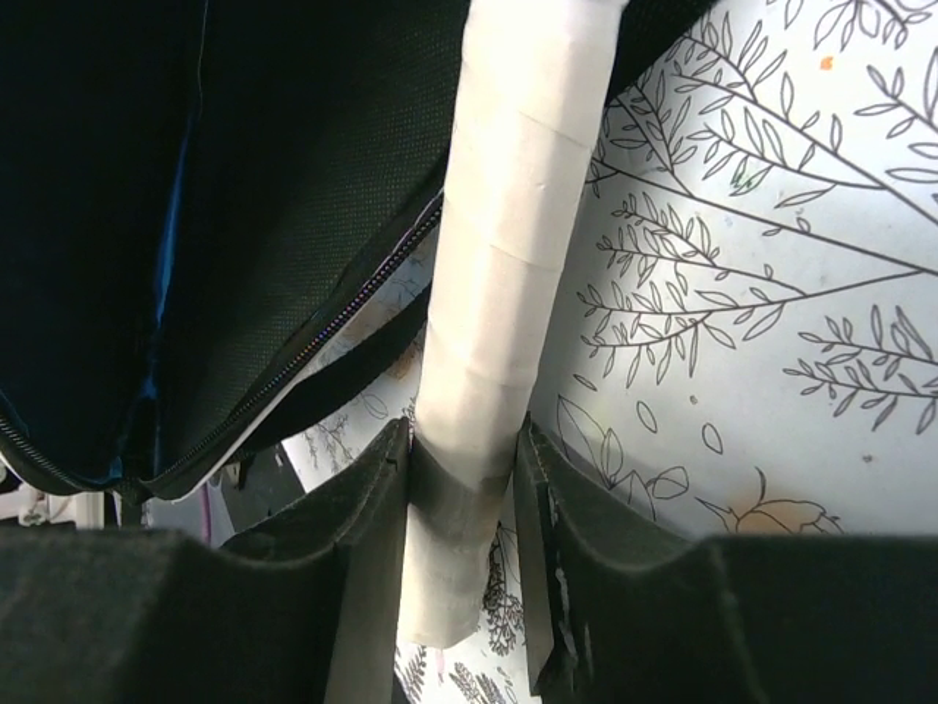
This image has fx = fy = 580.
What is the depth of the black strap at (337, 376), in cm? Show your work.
True size ~ 1.3 cm
Opposite edges: (329, 366), (352, 396)
Size in pixels = sqrt((352 - 329)**2 + (396 - 366)**2) = 38 px
Distance from the camera = focal length * true size / size in pixels = 580 * 1.3 / 38 = 19.8 cm
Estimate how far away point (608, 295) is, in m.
0.13
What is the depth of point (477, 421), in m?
0.13
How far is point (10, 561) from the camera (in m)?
0.03
